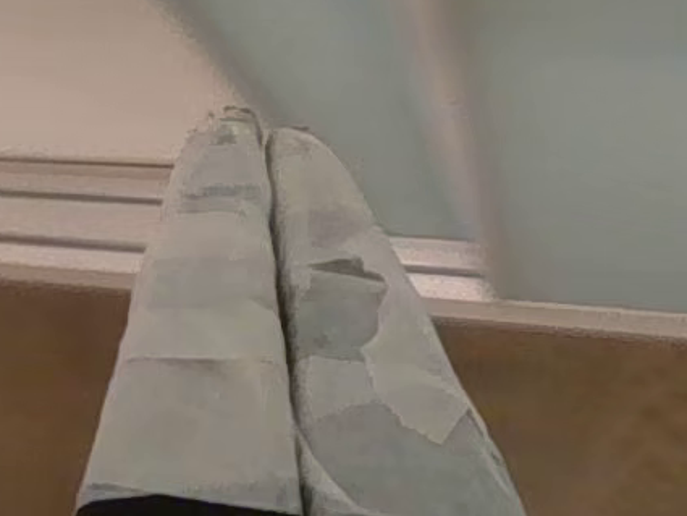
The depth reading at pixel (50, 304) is 35.9 in.
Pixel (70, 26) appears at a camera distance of 34.5 in.
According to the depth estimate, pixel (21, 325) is 35.9 in from the camera.
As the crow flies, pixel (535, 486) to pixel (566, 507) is 1.0 in.
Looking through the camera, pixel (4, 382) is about 35.6 in away.
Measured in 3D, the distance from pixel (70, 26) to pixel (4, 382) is 12.7 in.
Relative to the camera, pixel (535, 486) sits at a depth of 33.0 in.
